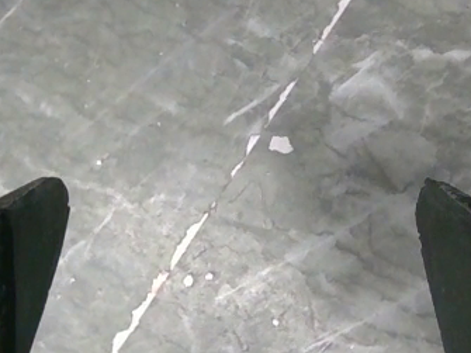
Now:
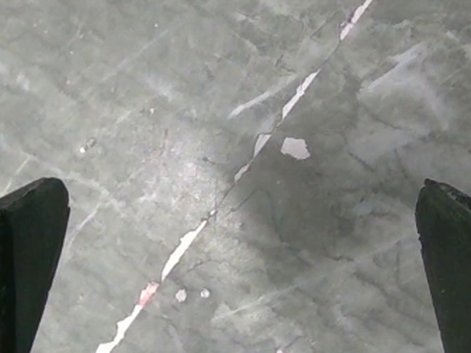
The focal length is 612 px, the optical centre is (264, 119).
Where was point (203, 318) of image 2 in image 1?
[208, 298]
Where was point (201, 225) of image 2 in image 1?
[204, 217]
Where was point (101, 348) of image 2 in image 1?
[119, 336]
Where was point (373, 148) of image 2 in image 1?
[344, 138]
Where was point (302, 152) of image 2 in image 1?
[287, 147]
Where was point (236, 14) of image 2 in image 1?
[228, 39]
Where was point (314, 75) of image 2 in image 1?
[293, 83]
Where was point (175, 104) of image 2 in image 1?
[178, 117]
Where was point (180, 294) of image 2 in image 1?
[187, 279]
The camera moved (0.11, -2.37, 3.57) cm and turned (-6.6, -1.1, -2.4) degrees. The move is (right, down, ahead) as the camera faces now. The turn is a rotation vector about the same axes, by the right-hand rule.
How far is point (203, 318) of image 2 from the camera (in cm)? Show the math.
Match in image 1: (208, 298)
Lens distortion: small
Corrected for the turn = (208, 298) rotated by (6.6, 1.1, 2.4) degrees = (215, 221)
Shift in y = 221 - 318 = -97 px
Pixels from centre = 221 - 119 = 102 px
Depth = (focal length * move down - pixels from centre * move ahead) / shift = (612 * (-2.37) - 102 * 3.57) / (-97) = (-1450.44 - 364.14) / (-97) = -1814.58 / (-97) = 18.7 cm
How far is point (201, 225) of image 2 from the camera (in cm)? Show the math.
Match in image 1: (204, 217)
Lens distortion: small
Corrected for the turn = (204, 217) rotated by (6.6, 1.1, 2.4) degrees = (214, 143)
Shift in y = 143 - 225 = -82 px
Pixels from centre = 143 - 119 = 24 px
Depth = (focal length * move down - pixels from centre * move ahead) / shift = (612 * (-2.37) - 24 * 3.57) / (-82) = (-1450.44 - 85.68) / (-82) = -1536.12 / (-82) = 18.7 cm
